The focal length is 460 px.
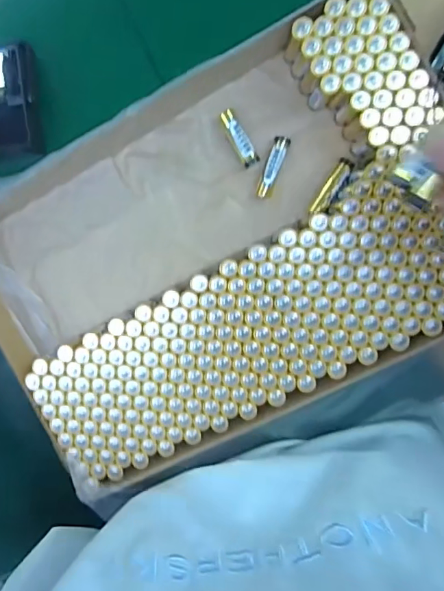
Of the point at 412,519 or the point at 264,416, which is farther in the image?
the point at 264,416

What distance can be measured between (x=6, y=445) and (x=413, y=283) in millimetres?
396

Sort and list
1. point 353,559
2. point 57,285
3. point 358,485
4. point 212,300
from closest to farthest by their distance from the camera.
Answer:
point 353,559, point 358,485, point 212,300, point 57,285

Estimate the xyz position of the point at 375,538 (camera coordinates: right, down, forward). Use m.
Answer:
(0.077, 0.128, 0.259)

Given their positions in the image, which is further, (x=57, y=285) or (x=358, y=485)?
(x=57, y=285)

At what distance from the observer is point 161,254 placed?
39.9cm

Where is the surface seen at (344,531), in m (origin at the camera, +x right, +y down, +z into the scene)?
(0.064, 0.130, 0.268)

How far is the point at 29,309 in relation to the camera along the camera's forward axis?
0.397 metres

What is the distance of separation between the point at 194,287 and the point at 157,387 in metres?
0.085

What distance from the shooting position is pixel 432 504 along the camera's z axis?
0.280 meters

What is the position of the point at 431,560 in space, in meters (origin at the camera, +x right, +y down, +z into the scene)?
(0.097, 0.128, 0.241)

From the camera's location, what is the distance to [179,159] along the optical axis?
15.34 inches

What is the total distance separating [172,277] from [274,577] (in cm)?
23.6

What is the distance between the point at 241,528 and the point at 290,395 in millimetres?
114

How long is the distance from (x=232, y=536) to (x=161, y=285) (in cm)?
20.5

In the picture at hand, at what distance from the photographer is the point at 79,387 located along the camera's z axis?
36.3 centimetres

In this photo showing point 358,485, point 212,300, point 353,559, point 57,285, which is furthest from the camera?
point 57,285

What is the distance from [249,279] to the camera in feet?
1.181

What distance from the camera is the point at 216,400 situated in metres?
0.368

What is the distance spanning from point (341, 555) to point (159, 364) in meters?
0.176

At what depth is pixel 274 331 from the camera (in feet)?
1.196

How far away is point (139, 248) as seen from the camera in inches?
15.66

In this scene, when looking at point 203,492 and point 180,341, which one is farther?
point 180,341
